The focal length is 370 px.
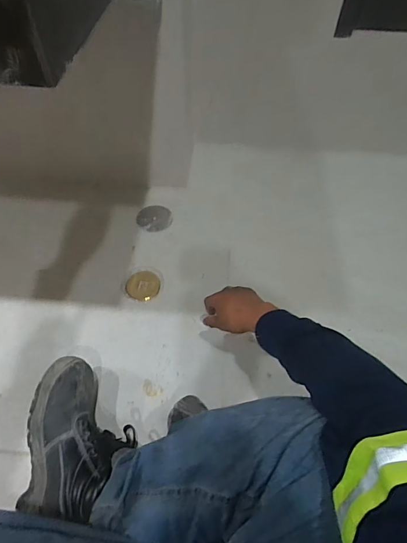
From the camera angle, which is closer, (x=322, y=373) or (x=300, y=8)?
(x=322, y=373)

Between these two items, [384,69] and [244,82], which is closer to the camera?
[384,69]

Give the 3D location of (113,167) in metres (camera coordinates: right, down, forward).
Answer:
(-0.253, -0.294, 1.032)

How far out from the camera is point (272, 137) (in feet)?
3.883

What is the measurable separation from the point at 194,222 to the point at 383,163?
62.6 cm

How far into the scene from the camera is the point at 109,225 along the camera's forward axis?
1004 mm

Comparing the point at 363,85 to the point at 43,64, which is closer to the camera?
the point at 43,64

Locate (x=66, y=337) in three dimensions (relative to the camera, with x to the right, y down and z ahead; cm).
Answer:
(-30.0, 14.3, 81.2)

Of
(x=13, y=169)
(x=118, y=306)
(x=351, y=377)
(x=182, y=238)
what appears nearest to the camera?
(x=351, y=377)

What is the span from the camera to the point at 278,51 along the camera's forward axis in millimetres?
1050

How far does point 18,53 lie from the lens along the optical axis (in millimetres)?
243

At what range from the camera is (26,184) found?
109.2 centimetres

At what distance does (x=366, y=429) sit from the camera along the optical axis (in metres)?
0.373

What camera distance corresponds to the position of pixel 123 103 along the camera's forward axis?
86.6cm

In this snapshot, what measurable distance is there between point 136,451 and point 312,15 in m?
1.065

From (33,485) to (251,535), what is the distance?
14.00 inches

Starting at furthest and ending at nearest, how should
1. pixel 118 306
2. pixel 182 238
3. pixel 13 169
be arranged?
1. pixel 13 169
2. pixel 182 238
3. pixel 118 306

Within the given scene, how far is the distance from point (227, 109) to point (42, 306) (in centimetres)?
83.8

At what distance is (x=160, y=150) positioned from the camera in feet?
3.201

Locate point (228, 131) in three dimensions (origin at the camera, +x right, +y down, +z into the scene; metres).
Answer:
(0.085, -0.475, 1.234)

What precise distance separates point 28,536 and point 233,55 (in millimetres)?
1236

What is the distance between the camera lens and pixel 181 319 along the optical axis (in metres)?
0.853

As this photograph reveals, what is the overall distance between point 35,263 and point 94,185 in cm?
29.2
